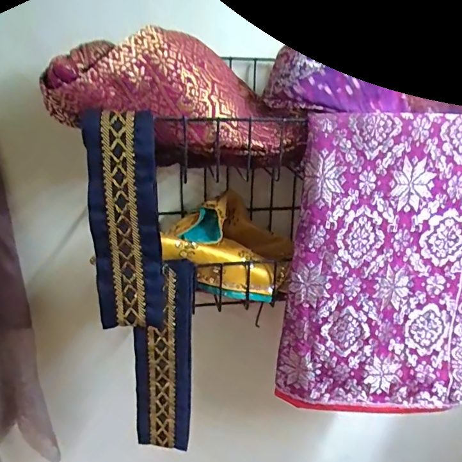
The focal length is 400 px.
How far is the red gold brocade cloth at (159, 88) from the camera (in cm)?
33.4
